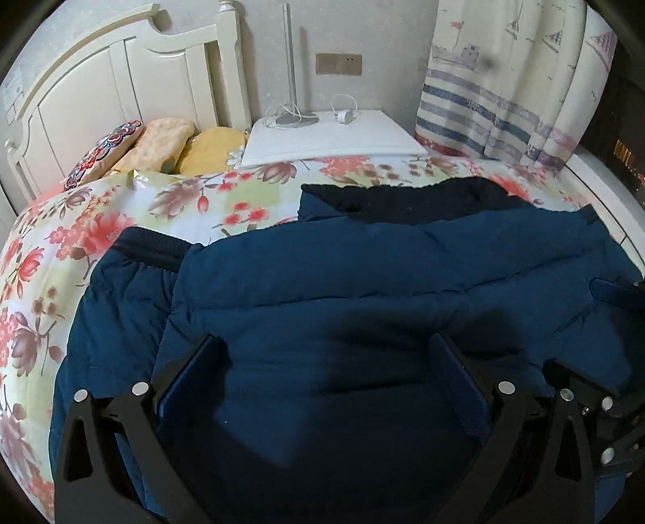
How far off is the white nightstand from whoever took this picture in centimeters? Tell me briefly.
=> That's 66.7 centimetres.
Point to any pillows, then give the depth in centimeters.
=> (169, 141), 60.8 centimetres
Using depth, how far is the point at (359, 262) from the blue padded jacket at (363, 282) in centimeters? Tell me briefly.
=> 1.0 centimetres or so.
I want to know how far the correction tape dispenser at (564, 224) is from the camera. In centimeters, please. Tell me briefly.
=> I can't answer that: there isn't a correction tape dispenser in the photo.
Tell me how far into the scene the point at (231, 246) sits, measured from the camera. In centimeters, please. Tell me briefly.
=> About 12.3 centimetres from the camera.
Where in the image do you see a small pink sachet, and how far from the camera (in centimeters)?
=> I don't see any small pink sachet in this image.
